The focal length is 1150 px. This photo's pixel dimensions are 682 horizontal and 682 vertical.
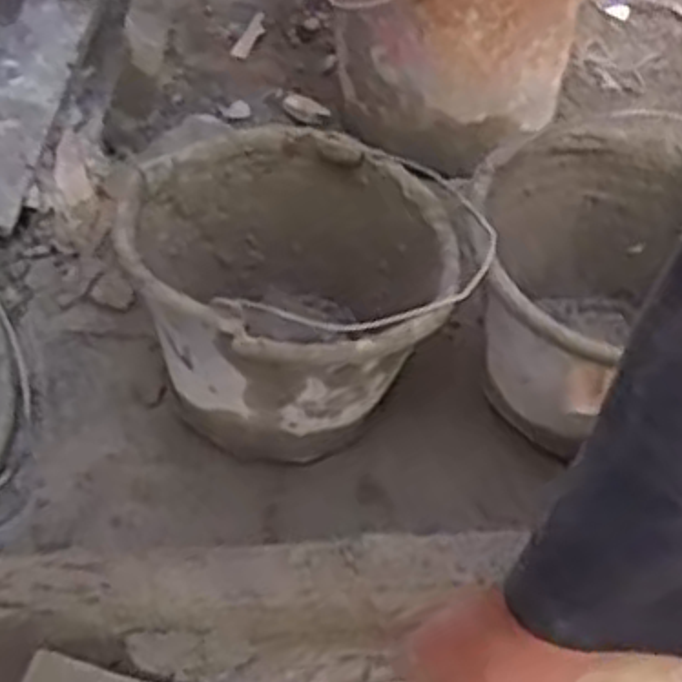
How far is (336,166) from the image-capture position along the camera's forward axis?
1101 millimetres

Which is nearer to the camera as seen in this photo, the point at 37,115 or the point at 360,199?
the point at 360,199

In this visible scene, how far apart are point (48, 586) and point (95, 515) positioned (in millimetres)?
188

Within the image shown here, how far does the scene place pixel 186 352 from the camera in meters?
1.034

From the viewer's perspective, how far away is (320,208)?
1.090 m

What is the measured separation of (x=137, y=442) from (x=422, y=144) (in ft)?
1.536

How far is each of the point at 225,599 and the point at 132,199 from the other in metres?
0.366

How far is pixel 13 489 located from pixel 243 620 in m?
0.326

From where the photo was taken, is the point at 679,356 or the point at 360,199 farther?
the point at 360,199

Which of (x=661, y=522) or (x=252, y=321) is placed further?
(x=252, y=321)

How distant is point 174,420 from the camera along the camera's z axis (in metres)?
1.139

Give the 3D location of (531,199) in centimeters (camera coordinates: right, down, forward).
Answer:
(18.8, -13.9, 112.8)

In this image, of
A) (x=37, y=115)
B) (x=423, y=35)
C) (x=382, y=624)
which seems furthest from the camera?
(x=37, y=115)

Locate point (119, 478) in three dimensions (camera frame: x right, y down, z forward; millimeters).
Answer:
(-208, 128, 1102)

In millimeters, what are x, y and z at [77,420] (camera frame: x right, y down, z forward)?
(-261, 78, 1159)

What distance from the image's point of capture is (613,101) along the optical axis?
1.486m

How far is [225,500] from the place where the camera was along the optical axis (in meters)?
1.079

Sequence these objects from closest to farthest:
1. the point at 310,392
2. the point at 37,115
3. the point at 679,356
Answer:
1. the point at 679,356
2. the point at 310,392
3. the point at 37,115

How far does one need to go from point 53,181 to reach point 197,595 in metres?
0.612

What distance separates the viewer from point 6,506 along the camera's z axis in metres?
1.091

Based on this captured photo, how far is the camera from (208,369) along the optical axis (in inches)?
39.93

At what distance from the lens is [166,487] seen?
3.571 feet

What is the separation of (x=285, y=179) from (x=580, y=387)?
0.347m
